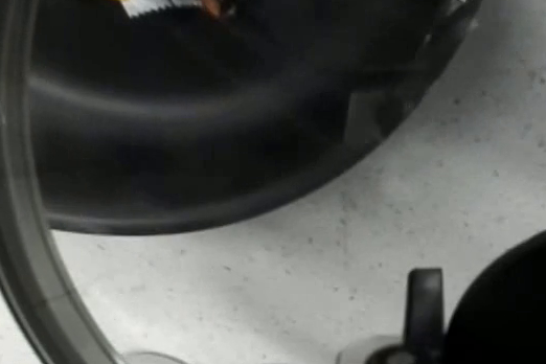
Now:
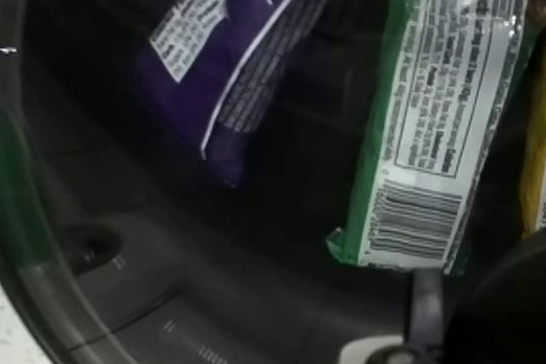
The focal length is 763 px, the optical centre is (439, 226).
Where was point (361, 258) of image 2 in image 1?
out of view
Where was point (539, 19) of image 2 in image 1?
out of view
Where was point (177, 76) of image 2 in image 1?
out of view
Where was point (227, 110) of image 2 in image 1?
out of view
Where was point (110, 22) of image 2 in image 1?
out of view
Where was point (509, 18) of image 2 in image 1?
out of view
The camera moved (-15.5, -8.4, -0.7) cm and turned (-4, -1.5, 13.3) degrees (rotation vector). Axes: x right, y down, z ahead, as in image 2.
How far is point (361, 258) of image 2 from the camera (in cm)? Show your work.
Same point in image 1: out of view, so can't triangulate
Estimated depth ≈ 26.1 cm
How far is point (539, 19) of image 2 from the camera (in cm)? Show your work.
Same point in image 1: out of view, so can't triangulate
Estimated depth ≈ 21.1 cm
